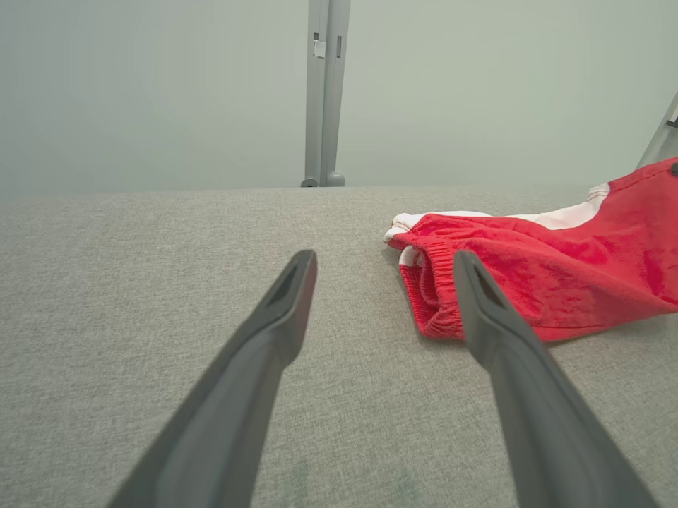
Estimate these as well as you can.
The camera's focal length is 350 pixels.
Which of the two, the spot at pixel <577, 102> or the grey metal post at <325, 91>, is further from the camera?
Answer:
The spot at pixel <577, 102>
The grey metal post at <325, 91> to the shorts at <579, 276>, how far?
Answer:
56.7 centimeters
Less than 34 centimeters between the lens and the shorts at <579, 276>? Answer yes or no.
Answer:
Yes
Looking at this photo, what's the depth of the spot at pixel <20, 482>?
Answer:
15.0 centimeters
